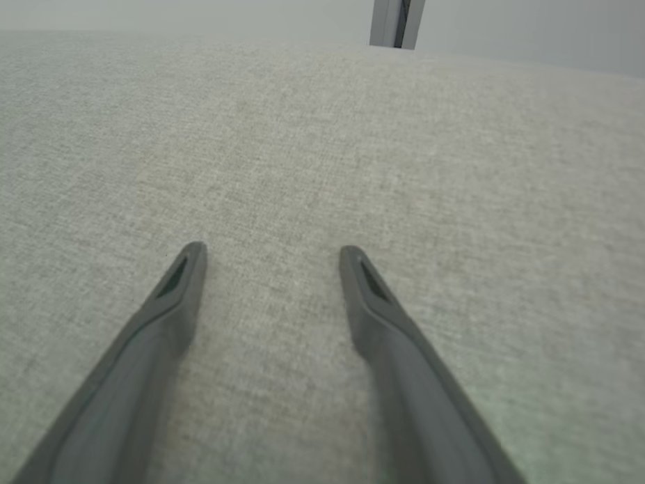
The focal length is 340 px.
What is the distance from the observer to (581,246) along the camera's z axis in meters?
0.108

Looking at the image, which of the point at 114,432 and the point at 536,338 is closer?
the point at 114,432

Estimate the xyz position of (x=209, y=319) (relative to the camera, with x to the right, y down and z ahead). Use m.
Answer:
(-0.029, 0.020, 0.085)

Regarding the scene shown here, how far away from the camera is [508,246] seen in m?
0.106

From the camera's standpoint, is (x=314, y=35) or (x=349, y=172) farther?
(x=314, y=35)

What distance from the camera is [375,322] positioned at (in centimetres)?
8.0

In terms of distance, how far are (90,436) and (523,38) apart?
21.99 inches

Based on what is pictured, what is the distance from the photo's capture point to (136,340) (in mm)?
68

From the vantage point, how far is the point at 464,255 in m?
0.103

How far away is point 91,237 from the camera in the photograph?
100 millimetres

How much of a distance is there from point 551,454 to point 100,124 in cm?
19.1

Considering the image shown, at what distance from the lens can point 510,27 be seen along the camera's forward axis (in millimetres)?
433

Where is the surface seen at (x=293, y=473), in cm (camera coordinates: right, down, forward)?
(-0.6, 4.6, 6.8)

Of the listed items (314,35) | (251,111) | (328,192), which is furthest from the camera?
(314,35)

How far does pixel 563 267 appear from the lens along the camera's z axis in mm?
103

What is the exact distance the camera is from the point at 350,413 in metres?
0.075

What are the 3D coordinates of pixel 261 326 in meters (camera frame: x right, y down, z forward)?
(-0.015, 0.021, 0.085)

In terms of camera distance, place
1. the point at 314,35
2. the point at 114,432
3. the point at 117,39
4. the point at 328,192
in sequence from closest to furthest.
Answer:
the point at 114,432
the point at 328,192
the point at 117,39
the point at 314,35

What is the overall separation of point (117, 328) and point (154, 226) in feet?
0.115

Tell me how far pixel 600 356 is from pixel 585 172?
0.075m

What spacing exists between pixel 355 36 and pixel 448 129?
41.6 centimetres

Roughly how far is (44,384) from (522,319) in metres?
0.118

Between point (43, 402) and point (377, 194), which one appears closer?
point (43, 402)
